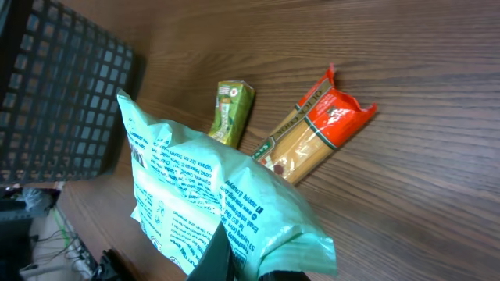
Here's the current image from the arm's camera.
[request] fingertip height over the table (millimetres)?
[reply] The tips are 243 millimeters up.
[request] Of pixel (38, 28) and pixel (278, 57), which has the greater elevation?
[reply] Pixel (38, 28) is higher.
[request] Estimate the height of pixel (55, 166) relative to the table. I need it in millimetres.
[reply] Its height is 133 millimeters.
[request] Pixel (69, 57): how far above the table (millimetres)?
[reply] Its height is 166 millimeters.
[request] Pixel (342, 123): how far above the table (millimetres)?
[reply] It's 35 millimeters up.
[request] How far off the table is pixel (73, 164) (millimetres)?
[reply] It's 99 millimeters up.
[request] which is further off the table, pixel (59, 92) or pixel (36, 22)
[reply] Pixel (36, 22) is higher.
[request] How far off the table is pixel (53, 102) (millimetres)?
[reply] Its height is 169 millimeters.
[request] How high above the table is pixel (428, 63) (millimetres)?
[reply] Its height is 0 millimeters.
